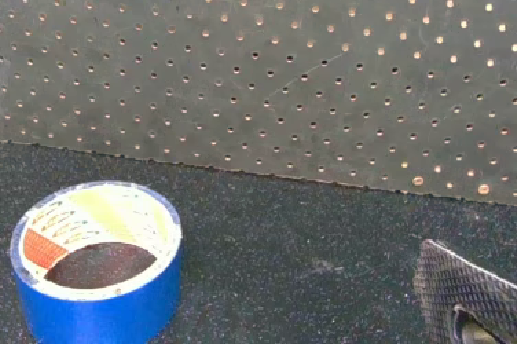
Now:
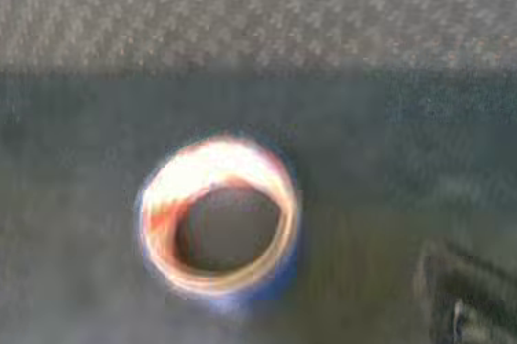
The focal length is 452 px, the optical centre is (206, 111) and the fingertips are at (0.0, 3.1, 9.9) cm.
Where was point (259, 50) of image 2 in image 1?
[164, 137]
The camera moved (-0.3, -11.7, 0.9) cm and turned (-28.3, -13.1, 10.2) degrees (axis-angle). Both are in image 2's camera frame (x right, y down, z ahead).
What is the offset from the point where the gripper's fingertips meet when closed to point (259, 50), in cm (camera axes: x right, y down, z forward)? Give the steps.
Same point in image 1: (164, 137)
Lens distortion: small
Without the rotation = (164, 137) rotated by (28.3, 13.1, -10.2) degrees = (255, -102)
Disparity in y = -102 - 50 = -152 px
Pixels from centre = -102 - 111 = -213 px
Depth = (focal length * move down - pixels from centre * move ahead) / disparity = (452 * (-11.7) - (-213) * 0.9) / (-152) = (-5288.4 - (-191.7)) / (-152) = -5096.7 / (-152) = 33.5 cm
Right of the camera = (x - centre x) * depth / focal length = (259 - 206) * 33.5 / 452 = 3.9 cm
Down from the camera = (y - centre y) * depth / focal length = (50 - 111) * 33.5 / 452 = -4.5 cm
From the fingertips = (right, down, depth) - fingertips = (3.9, -4.5, 33.5) - (0.0, 3.1, 9.9) = (3.9, -7.6, 23.6) cm
Between the fingers? no
